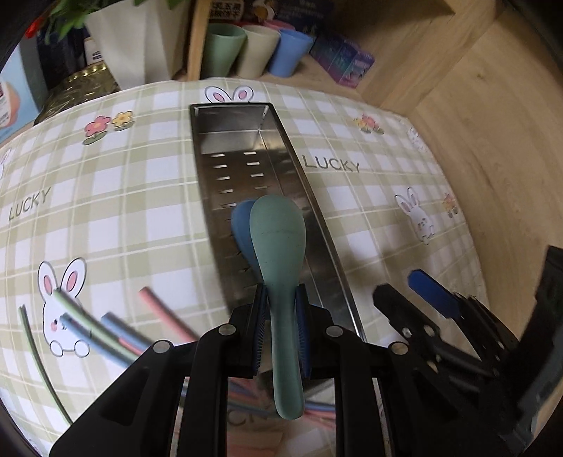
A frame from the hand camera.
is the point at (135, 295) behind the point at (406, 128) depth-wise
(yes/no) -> No.
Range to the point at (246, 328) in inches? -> 3.2 inches.
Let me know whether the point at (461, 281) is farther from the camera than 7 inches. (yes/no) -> Yes.
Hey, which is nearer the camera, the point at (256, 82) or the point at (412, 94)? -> The point at (256, 82).
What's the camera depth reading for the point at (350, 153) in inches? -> 11.6 inches.
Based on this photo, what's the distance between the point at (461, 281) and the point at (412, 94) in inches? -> 17.5 inches.
